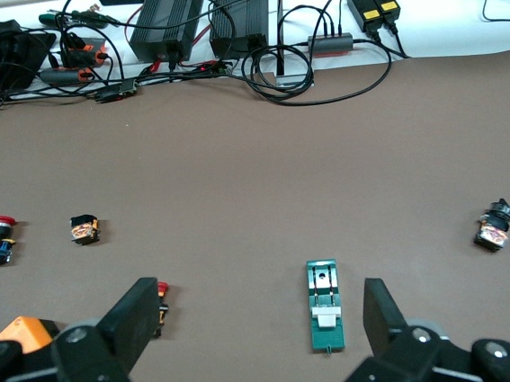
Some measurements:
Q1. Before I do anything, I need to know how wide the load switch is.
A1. approximately 4.4 cm

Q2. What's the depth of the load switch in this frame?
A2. approximately 47.4 cm

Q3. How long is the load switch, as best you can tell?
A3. approximately 12.0 cm

